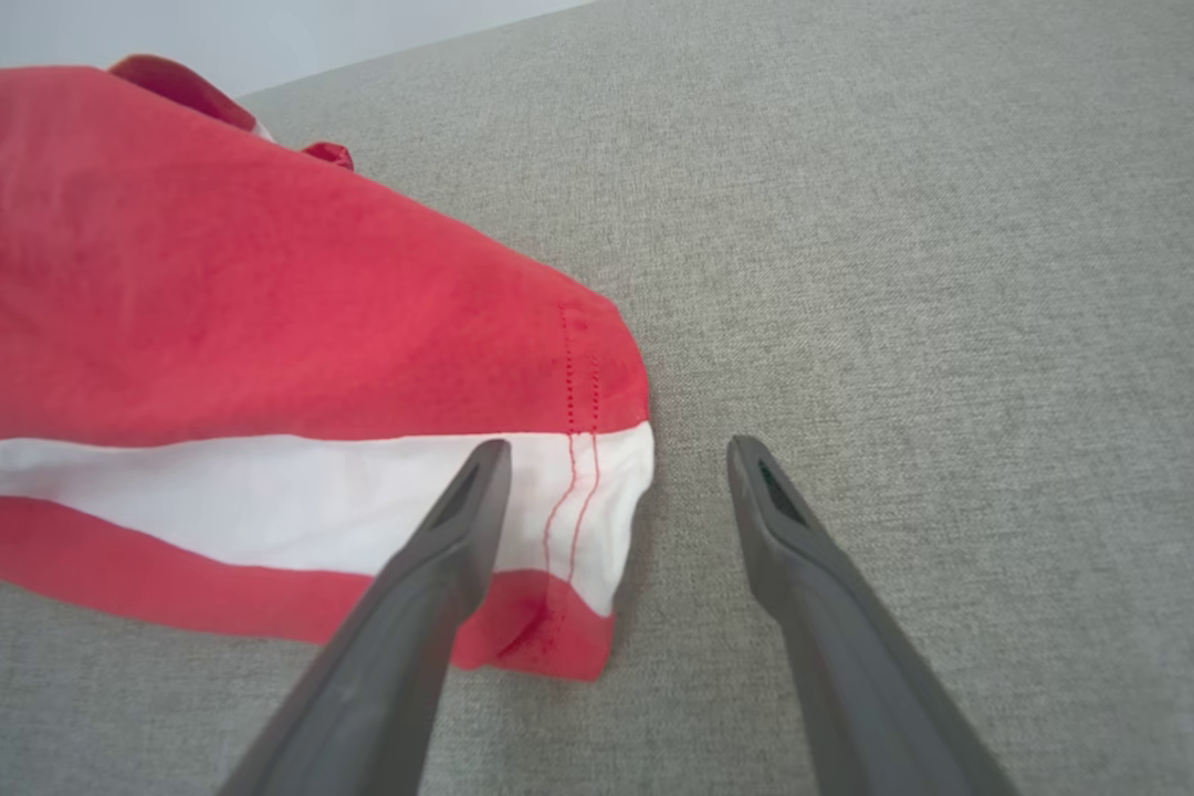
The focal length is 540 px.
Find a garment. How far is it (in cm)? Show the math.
Location: (205, 321)
Opposite edges: (241, 635), (310, 147)
Size in the image = sqrt((310 - 241)^2 + (635 - 147)^2) = 493 px
Actual size ≈ 12.3 cm
Distance = focal length * actual size / size in the image = 540 * 12.3 / 493 = 13.5 cm
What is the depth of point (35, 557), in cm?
14.1
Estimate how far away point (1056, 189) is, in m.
0.148
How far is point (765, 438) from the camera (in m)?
0.128
